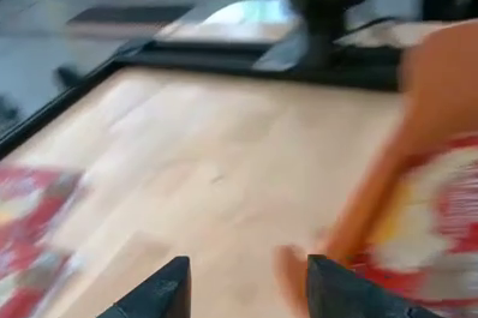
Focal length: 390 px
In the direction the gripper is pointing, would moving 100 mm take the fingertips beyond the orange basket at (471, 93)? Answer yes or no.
No.
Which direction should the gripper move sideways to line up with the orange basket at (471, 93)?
right
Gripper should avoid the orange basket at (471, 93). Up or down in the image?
down
